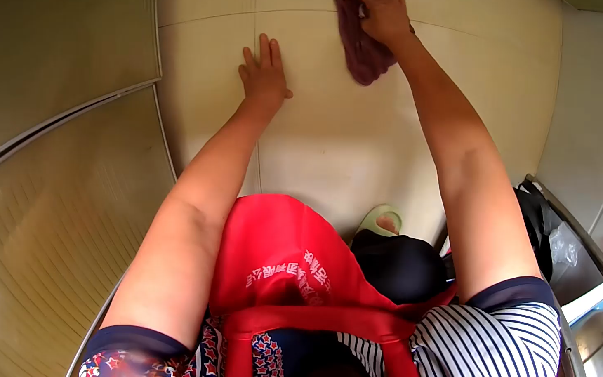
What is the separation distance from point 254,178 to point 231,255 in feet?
0.92

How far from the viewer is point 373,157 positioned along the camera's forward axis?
0.55 meters

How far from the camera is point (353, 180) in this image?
580 mm

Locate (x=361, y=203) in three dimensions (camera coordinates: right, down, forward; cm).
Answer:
(14.5, 3.6, 60.2)

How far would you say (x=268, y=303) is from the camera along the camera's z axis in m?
0.41

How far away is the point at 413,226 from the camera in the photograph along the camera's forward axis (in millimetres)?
613

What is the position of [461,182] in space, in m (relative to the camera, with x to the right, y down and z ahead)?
(0.171, -0.003, 0.235)

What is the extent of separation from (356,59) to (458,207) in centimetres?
34.8

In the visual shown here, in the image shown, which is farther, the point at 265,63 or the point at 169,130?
the point at 169,130

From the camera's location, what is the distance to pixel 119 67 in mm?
511

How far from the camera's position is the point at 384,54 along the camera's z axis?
41.2 cm

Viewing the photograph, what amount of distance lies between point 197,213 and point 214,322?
0.14 metres

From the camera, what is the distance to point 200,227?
0.26 m

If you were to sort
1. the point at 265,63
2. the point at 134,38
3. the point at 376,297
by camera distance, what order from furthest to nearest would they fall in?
the point at 134,38
the point at 265,63
the point at 376,297

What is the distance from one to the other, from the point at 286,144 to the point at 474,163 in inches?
16.40

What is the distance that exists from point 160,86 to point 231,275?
1.609 feet

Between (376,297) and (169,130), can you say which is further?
(169,130)

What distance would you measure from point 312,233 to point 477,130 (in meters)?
0.29

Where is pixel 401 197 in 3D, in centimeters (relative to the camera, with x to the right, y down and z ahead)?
(24.1, 2.4, 58.3)

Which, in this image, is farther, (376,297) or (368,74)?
(368,74)

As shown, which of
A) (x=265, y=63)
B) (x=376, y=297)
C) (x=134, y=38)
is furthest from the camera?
(x=134, y=38)

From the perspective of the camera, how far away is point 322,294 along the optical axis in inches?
15.50

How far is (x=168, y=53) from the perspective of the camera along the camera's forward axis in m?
0.51
